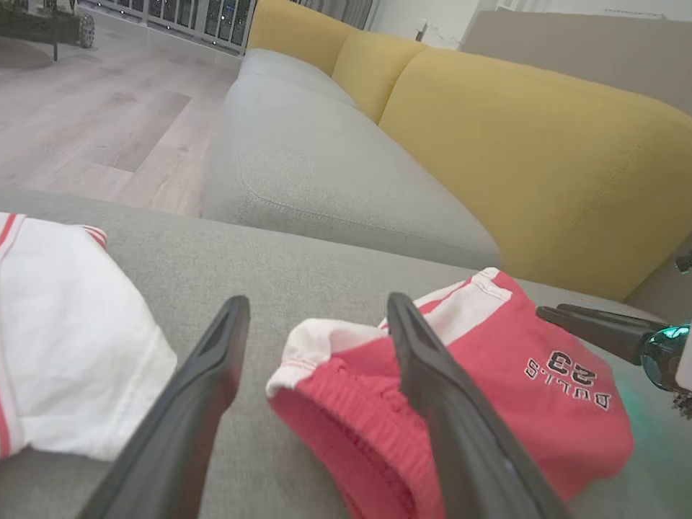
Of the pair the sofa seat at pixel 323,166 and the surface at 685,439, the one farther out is the sofa seat at pixel 323,166.
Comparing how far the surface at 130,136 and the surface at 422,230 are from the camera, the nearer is the surface at 422,230.
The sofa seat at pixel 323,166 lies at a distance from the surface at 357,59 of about 1.613 m.
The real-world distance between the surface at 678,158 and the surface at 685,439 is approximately 0.507 m.
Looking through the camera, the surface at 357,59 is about 1.934 m away.
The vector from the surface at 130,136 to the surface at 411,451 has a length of 1.484 m.
